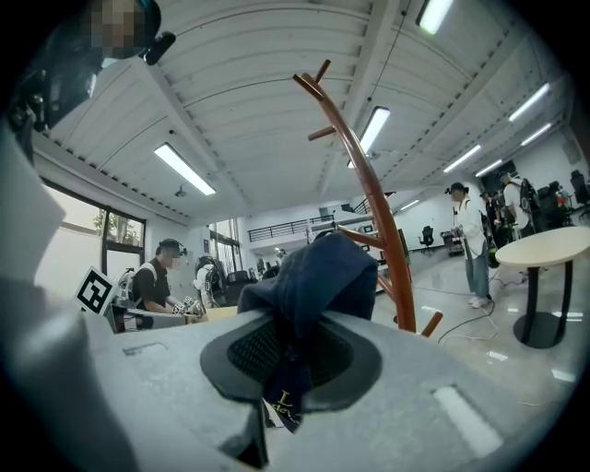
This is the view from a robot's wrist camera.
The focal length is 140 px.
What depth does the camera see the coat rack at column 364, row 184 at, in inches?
8.8 inches
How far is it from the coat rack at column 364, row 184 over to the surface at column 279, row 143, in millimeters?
2136 millimeters
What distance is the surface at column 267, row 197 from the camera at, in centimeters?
350.3 centimeters
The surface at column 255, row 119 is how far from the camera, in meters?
1.385 meters
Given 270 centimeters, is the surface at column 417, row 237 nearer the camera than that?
nope
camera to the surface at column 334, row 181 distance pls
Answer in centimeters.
330.5 centimeters
